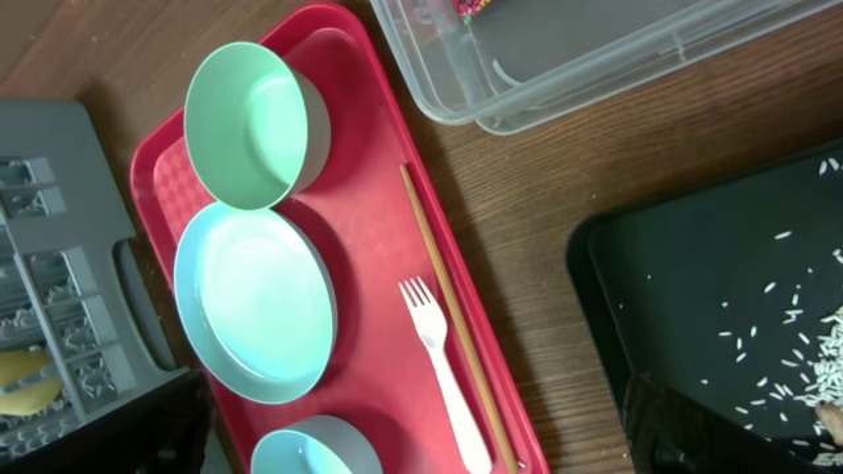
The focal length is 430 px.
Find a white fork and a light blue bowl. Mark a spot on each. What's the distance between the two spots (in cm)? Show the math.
White fork: at (426, 311), depth ≈ 31.3 cm
Light blue bowl: at (332, 441), depth ≈ 33.9 cm
Gap in the image plane ≈ 13.1 cm
Depth gap = 33.9 − 31.3 = 2.6 cm
Straight-line distance = √(gap in the image plane² + depth gap²) = √(13.1² + 2.6²) = 13.4 cm
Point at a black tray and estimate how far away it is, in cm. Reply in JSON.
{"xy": [682, 254], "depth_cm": 24.4}
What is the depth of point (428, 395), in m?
0.330
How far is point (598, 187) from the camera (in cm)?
26.0
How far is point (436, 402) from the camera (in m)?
0.328
